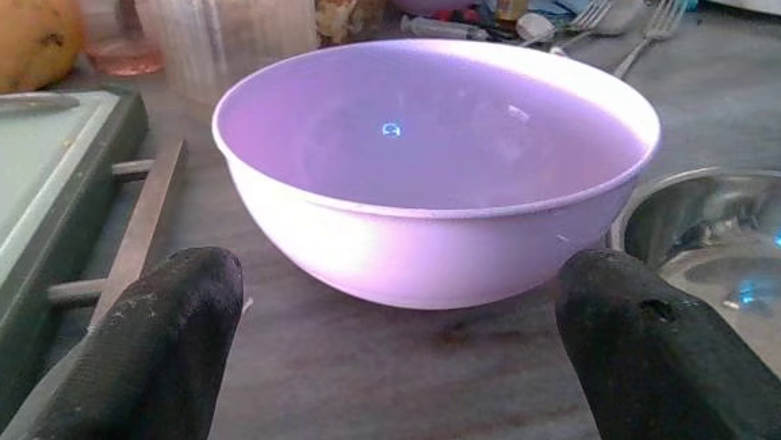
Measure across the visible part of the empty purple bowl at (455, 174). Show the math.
Physical span ≈ 10.5 cm
Edges: (232, 174), (638, 174)
Span in pixels = 638 − 232 = 406 px
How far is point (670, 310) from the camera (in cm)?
7.2
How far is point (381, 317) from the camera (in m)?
0.184
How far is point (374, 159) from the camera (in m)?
0.229
